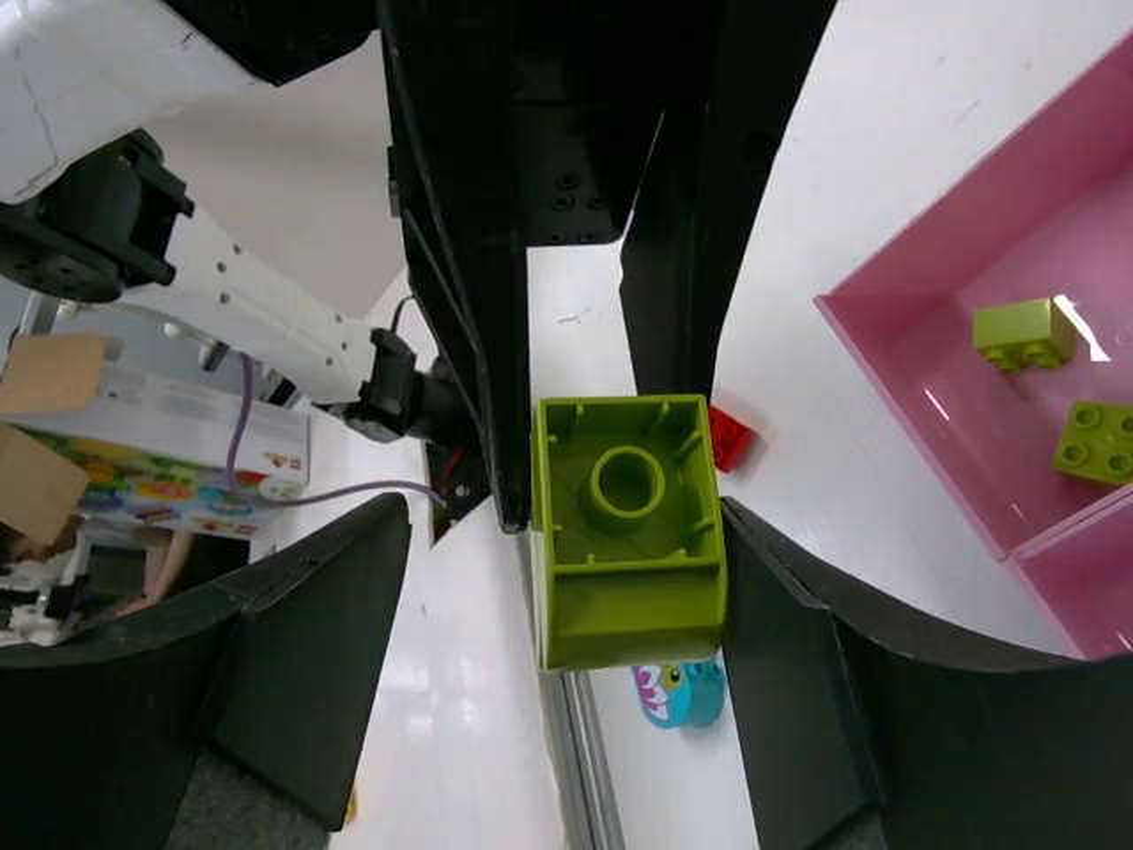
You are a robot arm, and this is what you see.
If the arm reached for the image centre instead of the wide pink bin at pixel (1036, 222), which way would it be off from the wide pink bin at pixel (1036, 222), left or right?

left

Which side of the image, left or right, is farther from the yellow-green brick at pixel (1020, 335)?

left

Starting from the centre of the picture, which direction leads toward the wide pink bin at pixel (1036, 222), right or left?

right

